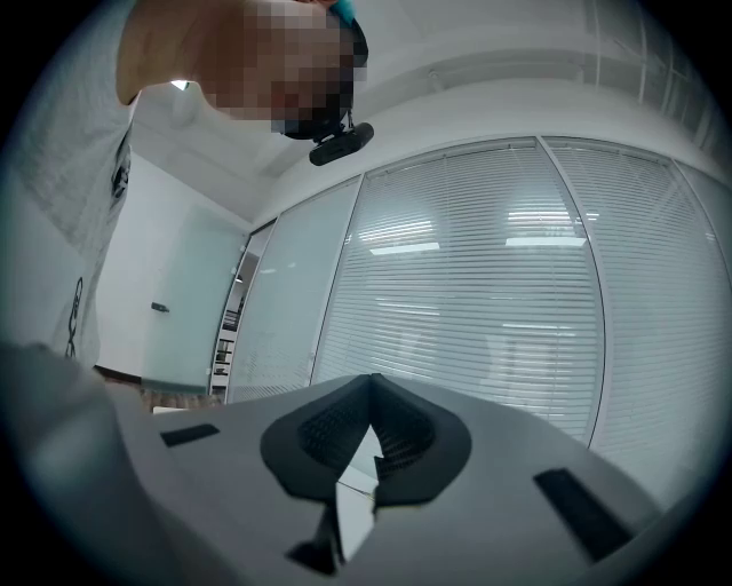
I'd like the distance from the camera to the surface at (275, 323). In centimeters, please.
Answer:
About 104.2 cm.
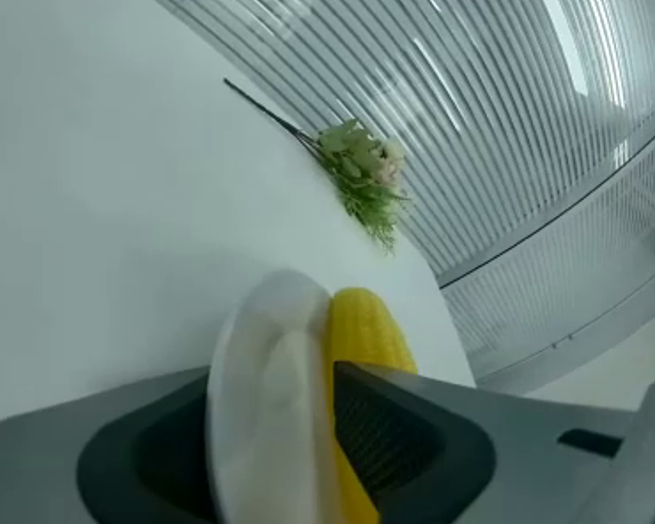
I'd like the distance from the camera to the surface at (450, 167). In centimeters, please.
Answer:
About 51.7 cm.
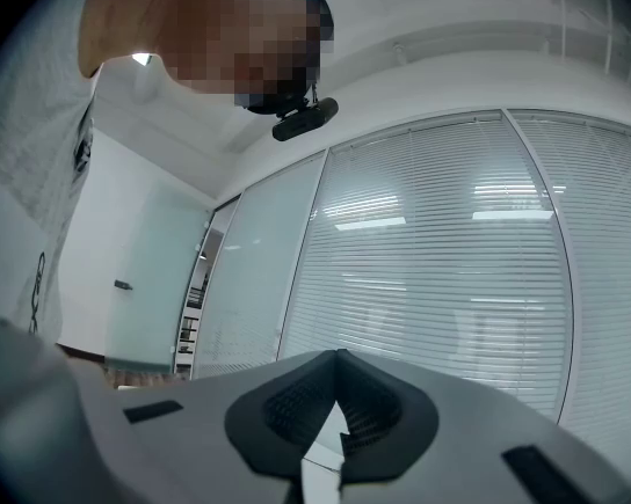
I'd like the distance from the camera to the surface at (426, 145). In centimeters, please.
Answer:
About 70.5 cm.
